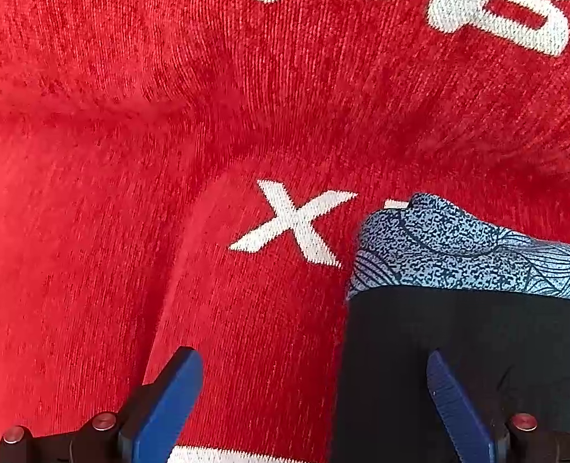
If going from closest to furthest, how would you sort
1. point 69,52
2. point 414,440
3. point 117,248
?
point 414,440, point 69,52, point 117,248

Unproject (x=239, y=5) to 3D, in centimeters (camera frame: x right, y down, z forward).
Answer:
(-2.2, -9.7, 12.6)

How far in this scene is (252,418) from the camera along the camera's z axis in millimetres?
163

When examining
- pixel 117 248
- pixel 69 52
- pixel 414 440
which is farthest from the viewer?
pixel 117 248

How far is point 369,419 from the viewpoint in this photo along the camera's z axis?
0.362 feet

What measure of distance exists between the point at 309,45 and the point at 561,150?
150mm

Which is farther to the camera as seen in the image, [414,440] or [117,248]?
[117,248]

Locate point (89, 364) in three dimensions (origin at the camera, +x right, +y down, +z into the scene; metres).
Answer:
(-0.126, 0.081, 0.183)

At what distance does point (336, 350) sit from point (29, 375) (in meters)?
0.20

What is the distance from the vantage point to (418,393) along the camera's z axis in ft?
0.36

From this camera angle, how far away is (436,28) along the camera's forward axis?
0.382ft

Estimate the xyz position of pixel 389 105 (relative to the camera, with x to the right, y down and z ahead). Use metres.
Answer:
(0.053, -0.066, 0.166)

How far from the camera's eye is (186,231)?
229 millimetres

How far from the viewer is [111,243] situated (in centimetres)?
21.3

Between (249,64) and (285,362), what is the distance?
0.503 ft

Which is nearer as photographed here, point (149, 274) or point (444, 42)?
point (444, 42)

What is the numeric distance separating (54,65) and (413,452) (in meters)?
0.27

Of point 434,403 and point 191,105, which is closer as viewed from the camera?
point 434,403

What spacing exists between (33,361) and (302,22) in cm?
24.8

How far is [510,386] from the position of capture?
0.341 ft

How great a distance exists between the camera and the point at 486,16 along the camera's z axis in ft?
0.34

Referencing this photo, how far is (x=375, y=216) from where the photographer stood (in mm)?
154

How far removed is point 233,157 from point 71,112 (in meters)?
0.13
